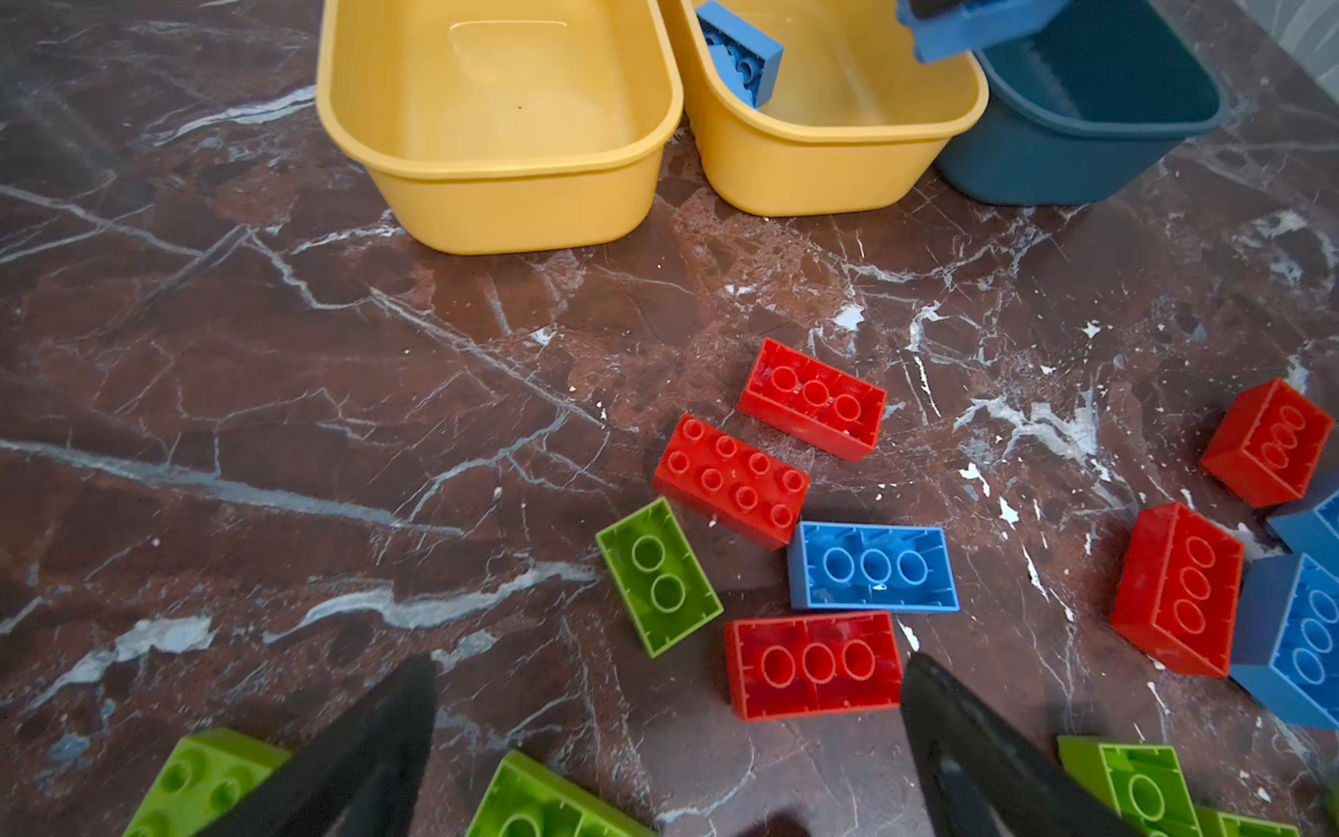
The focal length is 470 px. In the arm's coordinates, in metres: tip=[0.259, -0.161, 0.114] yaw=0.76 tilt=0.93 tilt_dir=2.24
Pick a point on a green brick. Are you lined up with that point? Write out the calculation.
Green brick: pixel (662, 585)
Where the gripper would land if lowered vertically: (631, 676)
Error right in the image ≈ 0.010 m
Error up in the image ≈ 0.031 m
Image right, in the arm's axes = (cos(yaw), sin(yaw)) = (cos(0.76), sin(0.76)) = (0.725, 0.689)
Image up, in the arm's axes = (-sin(yaw), cos(yaw)) = (-0.689, 0.725)
Move = error right × image right + error up × image up = 0.010 × (0.725, 0.689) + 0.031 × (-0.689, 0.725) = (-0.014, 0.029) m
New position = tip + move = (0.259, -0.161) + (-0.014, 0.029) = (0.245, -0.132) m
Distance to move = √((-0.014)² + 0.029²) = 0.032 m
Lined up (within 0.02 m)? 0.032 ≥ 0.02, so no
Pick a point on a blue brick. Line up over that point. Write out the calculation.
Blue brick: pixel (858, 568)
Where the gripper would land if lowered vertically: (631, 676)
Error right in the image ≈ 0.092 m
Error up in the image ≈ 0.038 m
Image right, in the arm's axes = (cos(yaw), sin(yaw)) = (cos(0.76), sin(0.76)) = (0.725, 0.689)
Image up, in the arm's axes = (-sin(yaw), cos(yaw)) = (-0.689, 0.725)
Move = error right × image right + error up × image up = 0.092 × (0.725, 0.689) + 0.038 × (-0.689, 0.725) = (0.041, 0.091) m
New position = tip + move = (0.259, -0.161) + (0.041, 0.091) = (0.300, -0.070) m
Distance to move = √(0.041² + 0.091²) = 0.100 m
Lined up before moving (within 0.02 m)? 0.100 ≥ 0.02, so no
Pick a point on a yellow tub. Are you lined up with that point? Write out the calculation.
Yellow tub: pixel (504, 109)
Where the gripper would land if lowered vertically: (631, 676)
Error right in the image ≈ -0.090 m
Error up in the image ≈ 0.301 m
Image right, in the arm's axes = (cos(yaw), sin(yaw)) = (cos(0.76), sin(0.76)) = (0.725, 0.689)
Image up, in the arm's axes = (-sin(yaw), cos(yaw)) = (-0.689, 0.725)
Move = error right × image right + error up × image up = -0.090 × (0.725, 0.689) + 0.301 × (-0.689, 0.725) = (-0.273, 0.156) m
New position = tip + move = (0.259, -0.161) + (-0.273, 0.156) = (-0.014, -0.005) m
Distance to move = √((-0.273)² + 0.156²) = 0.314 m
Lined up (within 0.02 m)? 0.314 ≥ 0.02, so no
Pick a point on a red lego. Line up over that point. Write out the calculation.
Red lego: pixel (1174, 614)
Where the gripper would land if lowered vertically: (631, 676)
Error right in the image ≈ 0.232 m
Error up in the image ≈ 0.021 m
Image right, in the arm's axes = (cos(yaw), sin(yaw)) = (cos(0.76), sin(0.76)) = (0.725, 0.689)
Image up, in the arm's axes = (-sin(yaw), cos(yaw)) = (-0.689, 0.725)
Move = error right × image right + error up × image up = 0.232 × (0.725, 0.689) + 0.021 × (-0.689, 0.725) = (0.154, 0.175) m
New position = tip + move = (0.259, -0.161) + (0.154, 0.175) = (0.413, 0.014) m
Distance to move = √(0.154² + 0.175²) = 0.233 m
Lined up before moving (within 0.02 m)? 0.233 ≥ 0.02, so no
